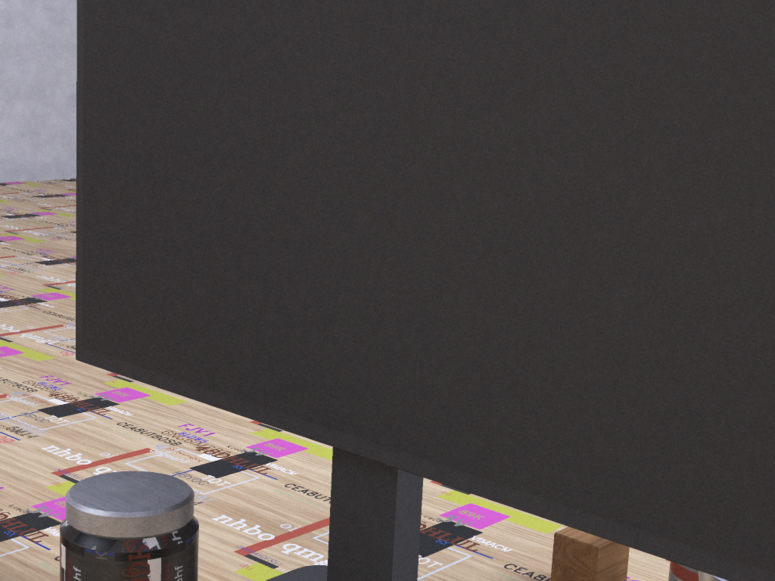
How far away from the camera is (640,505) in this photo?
2.142 feet

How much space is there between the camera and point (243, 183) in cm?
82.6

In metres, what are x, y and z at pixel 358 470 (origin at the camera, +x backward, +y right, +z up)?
(-0.799, -0.018, -0.113)

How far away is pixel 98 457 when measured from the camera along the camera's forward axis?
117.5 cm

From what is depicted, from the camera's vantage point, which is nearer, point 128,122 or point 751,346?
point 751,346

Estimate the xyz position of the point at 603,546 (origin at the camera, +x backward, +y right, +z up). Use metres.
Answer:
(-0.900, 0.152, -0.180)

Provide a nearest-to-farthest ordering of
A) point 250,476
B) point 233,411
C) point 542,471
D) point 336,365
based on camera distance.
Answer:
point 542,471
point 336,365
point 233,411
point 250,476

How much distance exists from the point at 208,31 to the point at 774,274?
414 millimetres

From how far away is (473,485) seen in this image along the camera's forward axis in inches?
28.58

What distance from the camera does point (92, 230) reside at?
0.94 meters

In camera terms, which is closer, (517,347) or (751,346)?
(751,346)

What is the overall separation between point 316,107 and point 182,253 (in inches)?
6.43

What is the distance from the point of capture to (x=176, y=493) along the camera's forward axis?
0.69 metres

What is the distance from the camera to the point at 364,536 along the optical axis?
80.2 cm

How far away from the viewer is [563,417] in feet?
2.23

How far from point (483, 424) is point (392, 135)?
17.3 centimetres

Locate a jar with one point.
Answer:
[129,529]

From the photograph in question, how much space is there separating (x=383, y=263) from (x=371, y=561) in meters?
0.19
